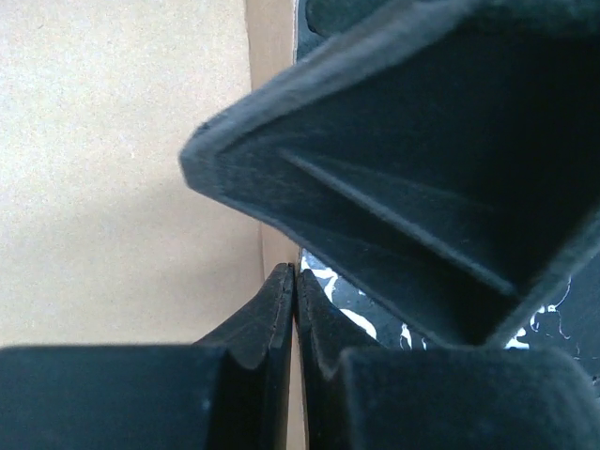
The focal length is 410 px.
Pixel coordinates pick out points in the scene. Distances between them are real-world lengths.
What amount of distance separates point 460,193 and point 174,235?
6.59 inches

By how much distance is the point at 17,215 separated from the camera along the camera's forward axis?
7.76 inches

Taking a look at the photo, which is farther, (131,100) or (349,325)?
(131,100)

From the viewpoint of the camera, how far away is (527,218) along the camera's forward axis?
65 mm

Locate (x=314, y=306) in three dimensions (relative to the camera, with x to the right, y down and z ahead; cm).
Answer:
(0.4, 2.1, 10.3)

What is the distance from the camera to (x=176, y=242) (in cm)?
21.1

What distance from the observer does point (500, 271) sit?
6.5cm

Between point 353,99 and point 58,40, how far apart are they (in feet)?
0.608

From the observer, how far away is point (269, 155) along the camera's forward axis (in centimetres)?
8.3

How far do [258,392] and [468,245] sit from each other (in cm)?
4.1

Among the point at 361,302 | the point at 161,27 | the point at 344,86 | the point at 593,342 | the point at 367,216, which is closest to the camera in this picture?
the point at 344,86

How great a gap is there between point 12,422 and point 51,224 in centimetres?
19.9

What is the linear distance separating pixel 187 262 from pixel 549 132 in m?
0.186

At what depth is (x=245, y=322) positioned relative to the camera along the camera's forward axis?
9.2 cm

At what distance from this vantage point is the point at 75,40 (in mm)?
189

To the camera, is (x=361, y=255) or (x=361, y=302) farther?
(x=361, y=302)

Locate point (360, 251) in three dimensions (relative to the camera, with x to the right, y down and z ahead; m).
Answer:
(0.013, 0.006, 0.089)

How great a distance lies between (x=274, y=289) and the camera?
11.8 cm

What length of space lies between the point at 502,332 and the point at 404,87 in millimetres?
44

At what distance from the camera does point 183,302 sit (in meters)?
0.217

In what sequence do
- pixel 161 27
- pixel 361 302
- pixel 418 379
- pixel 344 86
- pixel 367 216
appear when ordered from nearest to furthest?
1. pixel 418 379
2. pixel 344 86
3. pixel 367 216
4. pixel 161 27
5. pixel 361 302

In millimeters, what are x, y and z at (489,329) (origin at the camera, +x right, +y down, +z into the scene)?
(34, 19, 72)

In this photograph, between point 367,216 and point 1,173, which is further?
point 1,173
